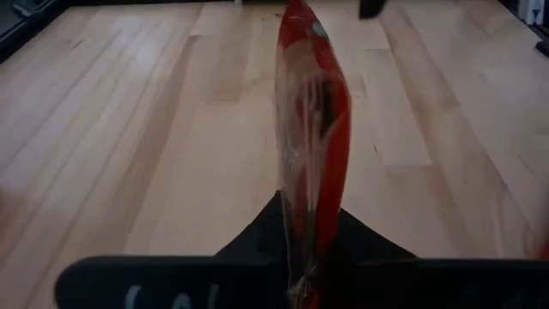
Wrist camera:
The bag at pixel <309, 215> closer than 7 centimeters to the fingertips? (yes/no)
yes

